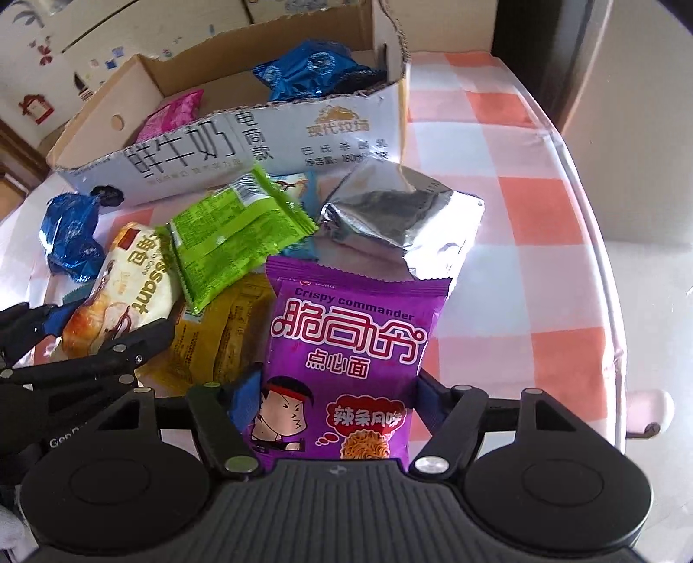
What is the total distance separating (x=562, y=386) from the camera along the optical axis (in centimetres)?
14.4

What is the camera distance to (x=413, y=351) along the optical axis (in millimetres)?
125

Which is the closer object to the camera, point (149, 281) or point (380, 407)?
point (380, 407)

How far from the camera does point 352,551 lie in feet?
0.12

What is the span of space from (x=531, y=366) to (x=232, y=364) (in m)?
0.16

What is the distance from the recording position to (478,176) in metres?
0.20

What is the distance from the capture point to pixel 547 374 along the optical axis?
149 millimetres

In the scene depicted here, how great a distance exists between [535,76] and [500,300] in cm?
35.9

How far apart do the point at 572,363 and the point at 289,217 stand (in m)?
0.18

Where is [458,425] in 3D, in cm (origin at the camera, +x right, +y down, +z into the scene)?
(3.0, 3.2, 7.2)

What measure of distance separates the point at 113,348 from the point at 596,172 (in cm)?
49.6

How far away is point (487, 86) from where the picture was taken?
234 mm

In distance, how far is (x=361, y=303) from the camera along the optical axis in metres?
0.13

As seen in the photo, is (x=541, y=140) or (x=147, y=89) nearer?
(x=541, y=140)

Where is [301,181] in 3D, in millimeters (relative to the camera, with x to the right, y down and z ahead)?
(-24, -75, 200)

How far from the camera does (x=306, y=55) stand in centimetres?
19.4

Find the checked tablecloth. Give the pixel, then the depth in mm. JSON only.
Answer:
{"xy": [520, 217], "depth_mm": 182}

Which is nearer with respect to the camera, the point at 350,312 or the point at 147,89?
the point at 350,312

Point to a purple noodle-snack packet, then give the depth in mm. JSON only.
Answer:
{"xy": [351, 342], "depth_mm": 126}
